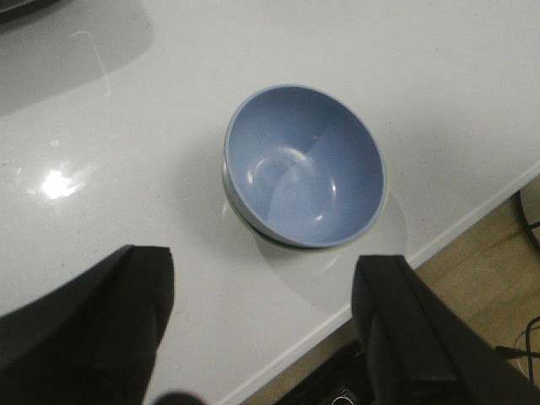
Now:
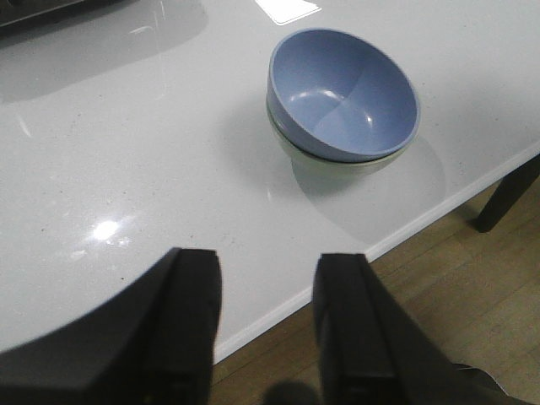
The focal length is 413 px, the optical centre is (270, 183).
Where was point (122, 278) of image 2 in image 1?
hidden
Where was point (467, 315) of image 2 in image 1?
hidden
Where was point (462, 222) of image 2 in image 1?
hidden
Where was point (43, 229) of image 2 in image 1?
out of view
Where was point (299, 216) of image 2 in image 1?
[258, 287]
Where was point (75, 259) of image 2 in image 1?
hidden
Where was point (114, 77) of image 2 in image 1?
[45, 111]
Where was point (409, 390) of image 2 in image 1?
on the gripper
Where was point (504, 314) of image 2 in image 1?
[450, 285]
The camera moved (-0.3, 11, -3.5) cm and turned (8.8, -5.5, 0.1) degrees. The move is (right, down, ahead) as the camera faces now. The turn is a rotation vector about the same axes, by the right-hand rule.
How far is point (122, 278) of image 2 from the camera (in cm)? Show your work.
In image 1: hidden, so can't triangulate
Depth by eye ≈ 33.3 cm
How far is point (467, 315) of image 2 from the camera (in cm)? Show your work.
In image 1: hidden, so can't triangulate
Depth by eye ≈ 106.9 cm
